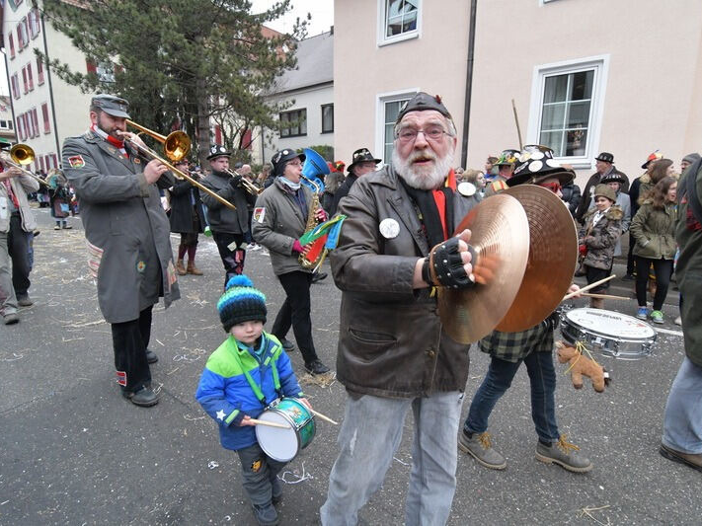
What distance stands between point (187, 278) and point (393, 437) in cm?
645

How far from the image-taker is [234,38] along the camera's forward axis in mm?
13268

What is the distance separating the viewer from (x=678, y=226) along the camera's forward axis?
2.57 metres

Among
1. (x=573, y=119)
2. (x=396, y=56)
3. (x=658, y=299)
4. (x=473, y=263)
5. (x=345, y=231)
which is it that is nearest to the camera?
(x=473, y=263)

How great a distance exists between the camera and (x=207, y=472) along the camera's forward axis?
257 cm

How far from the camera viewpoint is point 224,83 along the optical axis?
1240cm

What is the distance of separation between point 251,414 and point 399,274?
1.29m

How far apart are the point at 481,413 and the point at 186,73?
1409cm

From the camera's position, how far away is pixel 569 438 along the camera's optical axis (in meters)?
2.89

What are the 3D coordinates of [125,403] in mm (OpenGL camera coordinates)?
(-1821, -1137, -3365)

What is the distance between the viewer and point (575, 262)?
4.48 ft

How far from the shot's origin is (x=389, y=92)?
1180cm

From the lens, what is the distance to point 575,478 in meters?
2.51

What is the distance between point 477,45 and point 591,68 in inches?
107

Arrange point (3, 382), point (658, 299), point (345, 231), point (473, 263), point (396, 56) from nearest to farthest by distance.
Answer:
1. point (473, 263)
2. point (345, 231)
3. point (3, 382)
4. point (658, 299)
5. point (396, 56)

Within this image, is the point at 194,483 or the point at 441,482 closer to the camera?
the point at 441,482

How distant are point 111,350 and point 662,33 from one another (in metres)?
10.3

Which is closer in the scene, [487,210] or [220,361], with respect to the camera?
[487,210]

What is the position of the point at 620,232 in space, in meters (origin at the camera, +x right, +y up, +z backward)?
(3.45, 0.39, -5.15)

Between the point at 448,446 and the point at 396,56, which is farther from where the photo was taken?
the point at 396,56

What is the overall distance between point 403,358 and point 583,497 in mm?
1643

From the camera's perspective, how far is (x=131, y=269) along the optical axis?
3.17 meters

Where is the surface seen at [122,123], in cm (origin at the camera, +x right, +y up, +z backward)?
(-179, 109, -326)
